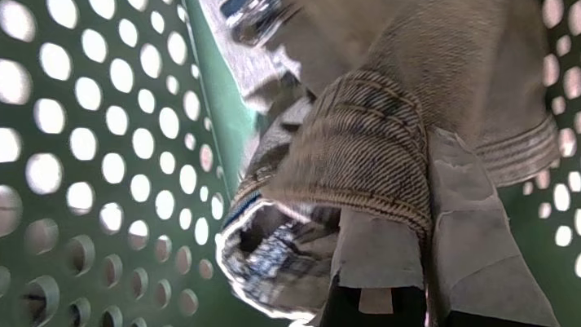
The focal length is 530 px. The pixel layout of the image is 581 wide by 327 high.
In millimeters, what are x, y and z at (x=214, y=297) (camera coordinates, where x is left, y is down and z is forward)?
(47, 85, 345)

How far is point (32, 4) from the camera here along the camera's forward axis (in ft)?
0.739

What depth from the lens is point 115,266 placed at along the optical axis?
0.875 ft

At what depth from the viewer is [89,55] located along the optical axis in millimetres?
257

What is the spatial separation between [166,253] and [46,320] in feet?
0.300

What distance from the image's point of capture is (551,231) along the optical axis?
1.051 ft

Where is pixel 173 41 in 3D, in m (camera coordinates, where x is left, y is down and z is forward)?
(0.068, -0.073, 0.327)

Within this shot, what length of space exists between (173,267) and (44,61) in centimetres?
13.8

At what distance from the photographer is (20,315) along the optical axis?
8.36 inches

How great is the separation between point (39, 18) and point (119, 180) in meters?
0.082

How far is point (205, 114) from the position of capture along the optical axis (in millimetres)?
368

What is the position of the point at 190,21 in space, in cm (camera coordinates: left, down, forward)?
(6.1, -8.9, 34.3)

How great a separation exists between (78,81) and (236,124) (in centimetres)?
14.1

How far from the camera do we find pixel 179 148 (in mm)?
330

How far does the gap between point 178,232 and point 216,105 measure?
9.6 cm

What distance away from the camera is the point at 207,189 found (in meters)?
0.362

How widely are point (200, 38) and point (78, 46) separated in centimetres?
11.0

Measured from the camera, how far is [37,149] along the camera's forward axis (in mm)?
225
